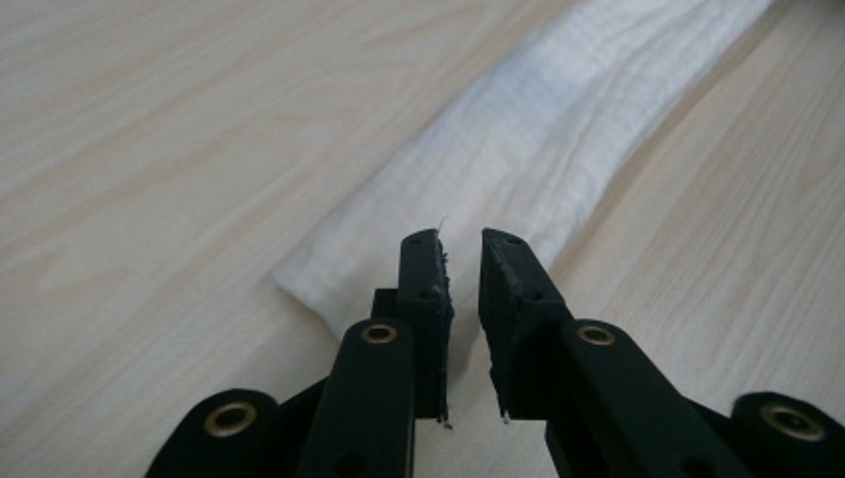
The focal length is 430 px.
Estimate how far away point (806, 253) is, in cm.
17.5
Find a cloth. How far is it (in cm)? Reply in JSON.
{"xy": [509, 166], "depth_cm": 17.5}
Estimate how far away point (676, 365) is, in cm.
15.1
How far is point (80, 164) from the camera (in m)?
0.163
